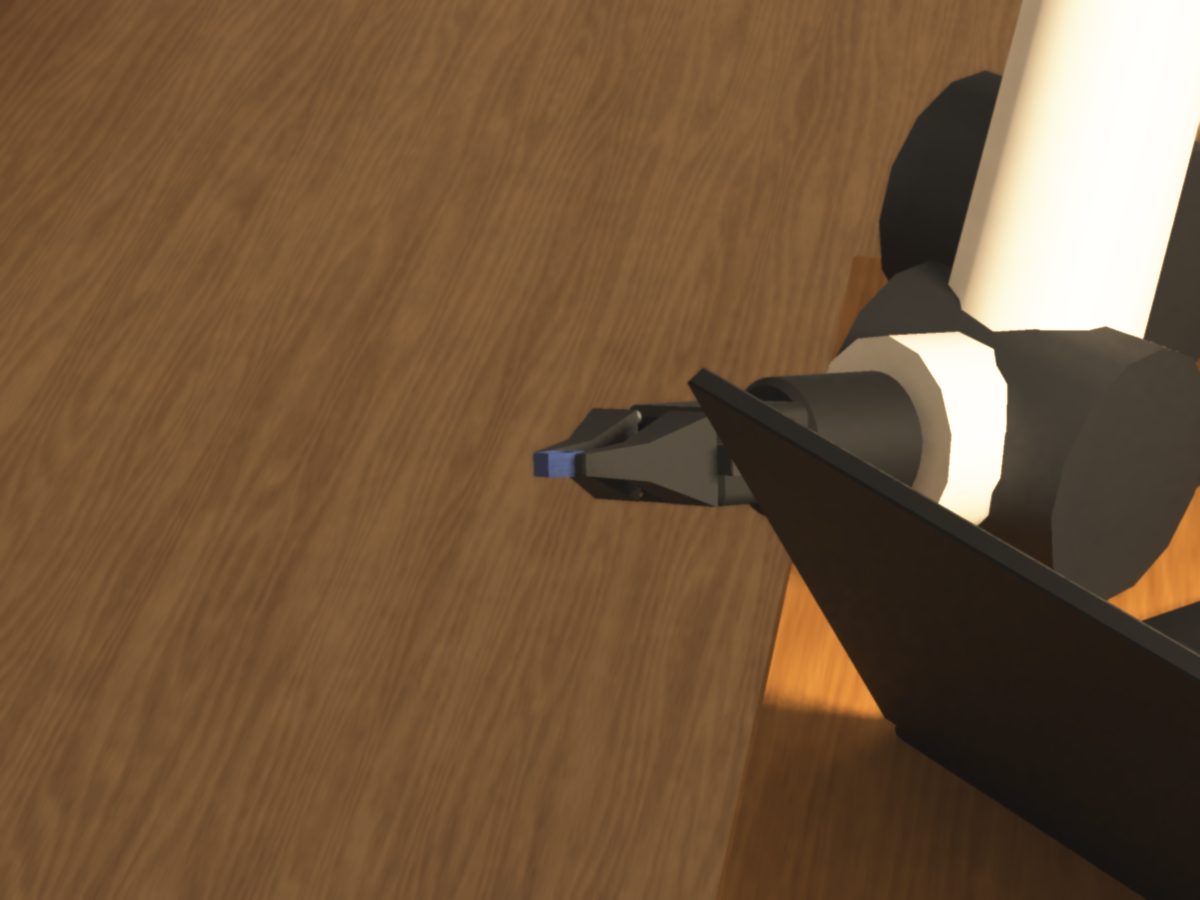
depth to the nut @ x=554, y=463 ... 138 centimeters
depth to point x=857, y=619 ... 135 centimeters
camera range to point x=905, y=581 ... 128 centimeters
